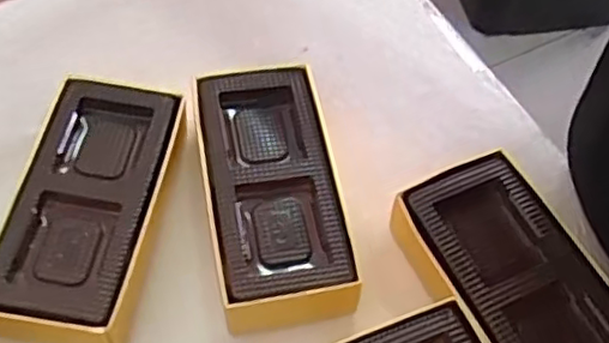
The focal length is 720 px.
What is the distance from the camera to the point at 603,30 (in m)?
1.397

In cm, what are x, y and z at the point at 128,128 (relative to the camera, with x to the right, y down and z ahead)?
(-7.8, -1.9, 31.9)

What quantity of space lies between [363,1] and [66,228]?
21.4 cm

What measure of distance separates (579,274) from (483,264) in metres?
0.038

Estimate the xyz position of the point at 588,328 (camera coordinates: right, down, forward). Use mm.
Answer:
(109, 60, 278)

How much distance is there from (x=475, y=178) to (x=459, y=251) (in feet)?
0.114

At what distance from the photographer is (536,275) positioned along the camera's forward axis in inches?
11.38

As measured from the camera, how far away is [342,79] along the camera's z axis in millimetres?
377

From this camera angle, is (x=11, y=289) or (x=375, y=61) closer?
(x=11, y=289)

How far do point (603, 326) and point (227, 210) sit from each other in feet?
0.505

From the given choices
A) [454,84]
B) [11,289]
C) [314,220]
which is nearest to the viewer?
[11,289]

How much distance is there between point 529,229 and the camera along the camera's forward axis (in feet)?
0.979

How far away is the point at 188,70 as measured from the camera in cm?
38.0

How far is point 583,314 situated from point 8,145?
0.268 metres

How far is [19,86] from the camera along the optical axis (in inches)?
14.24

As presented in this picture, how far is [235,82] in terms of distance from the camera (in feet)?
1.088

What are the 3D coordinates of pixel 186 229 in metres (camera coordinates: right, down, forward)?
(-0.051, 0.025, 0.312)

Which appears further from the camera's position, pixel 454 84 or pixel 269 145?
pixel 454 84

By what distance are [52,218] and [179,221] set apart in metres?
0.053

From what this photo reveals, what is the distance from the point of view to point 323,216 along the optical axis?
303mm

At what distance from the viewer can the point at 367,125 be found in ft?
1.183

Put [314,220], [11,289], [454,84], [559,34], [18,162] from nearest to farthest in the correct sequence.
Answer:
1. [11,289]
2. [314,220]
3. [18,162]
4. [454,84]
5. [559,34]

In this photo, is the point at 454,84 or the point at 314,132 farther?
the point at 454,84
